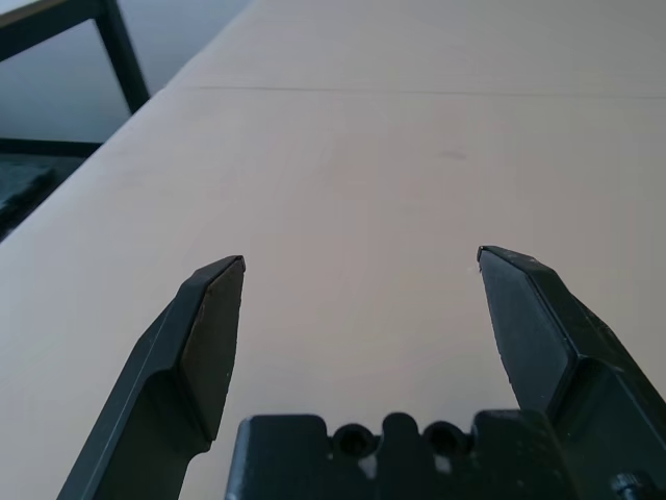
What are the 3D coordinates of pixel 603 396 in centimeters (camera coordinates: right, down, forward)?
(5.0, 2.6, 7.4)

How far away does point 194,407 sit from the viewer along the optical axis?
0.08 m

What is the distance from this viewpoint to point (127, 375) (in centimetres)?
7.4

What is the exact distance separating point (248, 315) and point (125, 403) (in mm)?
147

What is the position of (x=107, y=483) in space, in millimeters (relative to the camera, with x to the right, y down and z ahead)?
(-33, 34, 59)

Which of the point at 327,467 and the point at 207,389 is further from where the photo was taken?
the point at 207,389

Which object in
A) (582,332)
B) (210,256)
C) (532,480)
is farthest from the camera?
(210,256)

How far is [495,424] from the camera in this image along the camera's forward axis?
0.202 feet

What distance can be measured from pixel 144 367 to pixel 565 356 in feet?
0.26

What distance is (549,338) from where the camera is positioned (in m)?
0.09

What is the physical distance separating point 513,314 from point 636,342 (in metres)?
0.14

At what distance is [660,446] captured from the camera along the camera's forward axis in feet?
0.20

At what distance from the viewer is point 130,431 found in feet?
0.22

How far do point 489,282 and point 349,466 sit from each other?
7.8cm

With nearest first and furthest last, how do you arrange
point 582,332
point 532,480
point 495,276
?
1. point 532,480
2. point 582,332
3. point 495,276

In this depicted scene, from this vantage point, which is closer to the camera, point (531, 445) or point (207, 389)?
point (531, 445)

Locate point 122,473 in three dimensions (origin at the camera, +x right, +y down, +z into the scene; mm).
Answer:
(-33, 35, 63)

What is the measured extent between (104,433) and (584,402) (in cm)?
8.6

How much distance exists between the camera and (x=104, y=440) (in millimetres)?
63

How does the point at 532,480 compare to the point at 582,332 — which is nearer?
the point at 532,480

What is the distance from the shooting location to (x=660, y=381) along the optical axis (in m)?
0.18

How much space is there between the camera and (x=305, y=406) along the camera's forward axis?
17.8cm
